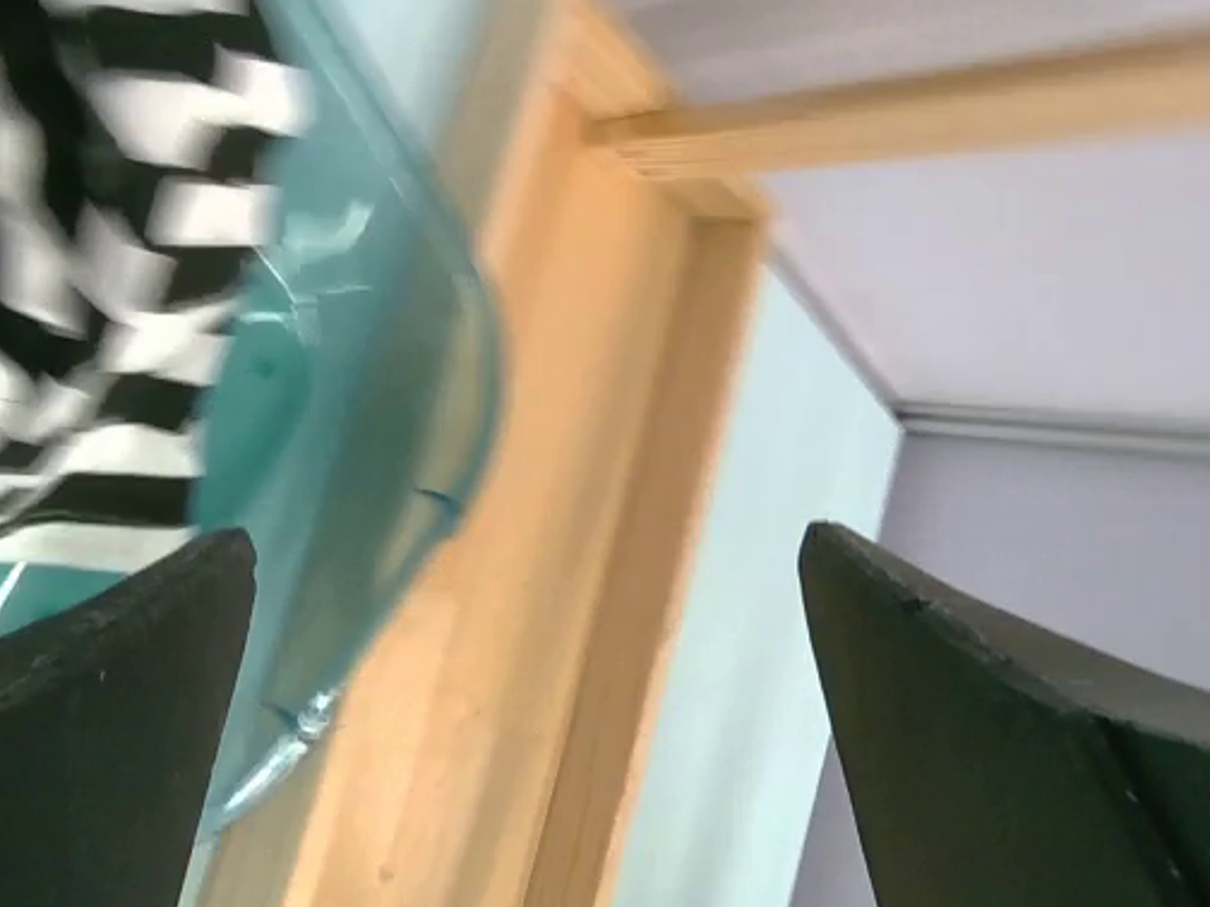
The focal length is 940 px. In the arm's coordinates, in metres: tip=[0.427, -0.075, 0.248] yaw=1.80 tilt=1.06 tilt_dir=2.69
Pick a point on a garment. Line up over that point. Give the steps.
Garment: at (30, 92)
Going straight down, the gripper lands at: (77, 447)
Error right in the picture ≈ -0.022 m
Error up in the picture ≈ 0.086 m
Picture right, in the arm's axes = (cos(yaw), sin(yaw)) = (cos(1.80), sin(1.80)) = (-0.227, 0.974)
Picture up, in the arm's axes = (-sin(yaw), cos(yaw)) = (-0.974, -0.227)
Move = error right * picture right + error up * picture up = -0.022 * (-0.227, 0.974) + 0.086 * (-0.974, -0.227) = (-0.079, -0.041) m
Target = tip + move = (0.427, -0.075) + (-0.079, -0.041) = (0.348, -0.116) m
Length of the move = sqrt((-0.079)^2 + (-0.041)^2) = 0.089 m
Lined up to begin with (within 0.02 m)? 0.089 >= 0.02, so no
